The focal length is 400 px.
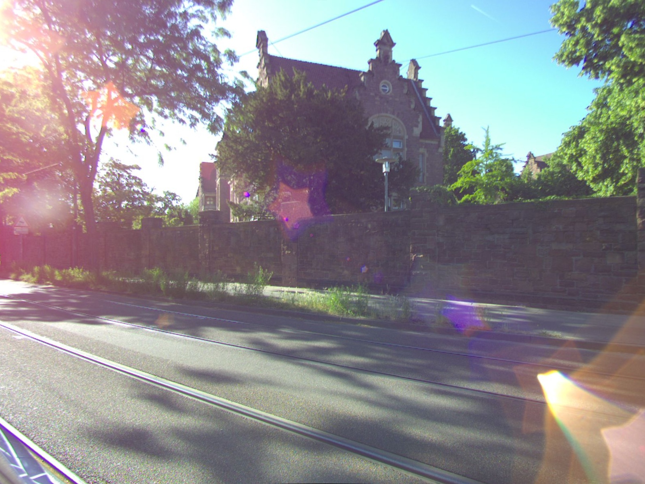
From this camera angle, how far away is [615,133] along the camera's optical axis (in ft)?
46.7

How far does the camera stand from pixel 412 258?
10.6 metres

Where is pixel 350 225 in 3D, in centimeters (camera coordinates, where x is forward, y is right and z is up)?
(1195, 84, 47)

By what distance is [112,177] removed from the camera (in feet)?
147

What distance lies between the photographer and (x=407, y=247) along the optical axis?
1080cm

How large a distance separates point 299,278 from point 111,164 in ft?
128

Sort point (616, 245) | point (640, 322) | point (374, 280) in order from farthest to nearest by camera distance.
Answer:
point (374, 280)
point (616, 245)
point (640, 322)

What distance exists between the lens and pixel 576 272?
8378mm

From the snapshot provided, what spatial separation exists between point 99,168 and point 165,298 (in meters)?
6.90

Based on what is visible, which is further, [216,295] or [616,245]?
[216,295]

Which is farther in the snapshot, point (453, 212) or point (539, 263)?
point (453, 212)

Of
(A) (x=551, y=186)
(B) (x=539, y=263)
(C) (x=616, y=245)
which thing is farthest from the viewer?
(A) (x=551, y=186)

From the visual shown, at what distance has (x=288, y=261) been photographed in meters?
13.5

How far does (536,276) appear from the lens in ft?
29.0

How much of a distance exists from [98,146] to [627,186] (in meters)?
20.0

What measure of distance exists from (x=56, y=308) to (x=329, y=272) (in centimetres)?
752

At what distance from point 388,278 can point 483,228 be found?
9.41 ft

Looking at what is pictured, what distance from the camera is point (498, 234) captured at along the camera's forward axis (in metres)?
9.35

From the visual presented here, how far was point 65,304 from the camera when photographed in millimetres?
11502

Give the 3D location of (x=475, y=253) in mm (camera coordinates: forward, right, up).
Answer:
(9677, 3688, -260)

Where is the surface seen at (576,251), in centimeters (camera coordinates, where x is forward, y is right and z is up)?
(837, 531, -18)

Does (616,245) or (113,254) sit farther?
(113,254)

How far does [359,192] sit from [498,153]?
1291 inches
